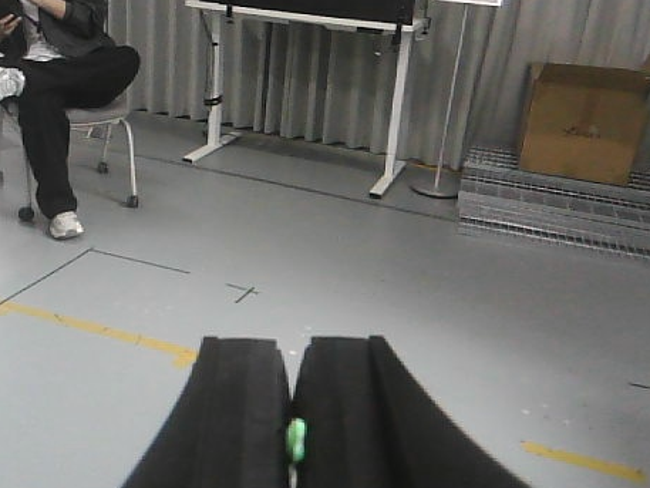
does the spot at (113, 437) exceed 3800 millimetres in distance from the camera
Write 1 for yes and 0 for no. 0
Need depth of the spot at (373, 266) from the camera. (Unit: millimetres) 2693 millimetres
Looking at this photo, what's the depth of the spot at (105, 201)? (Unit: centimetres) 304.6 centimetres
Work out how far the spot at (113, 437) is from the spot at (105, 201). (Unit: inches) 62.6 inches
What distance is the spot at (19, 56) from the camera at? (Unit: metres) 2.764 metres
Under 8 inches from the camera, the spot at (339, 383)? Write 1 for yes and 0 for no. 1
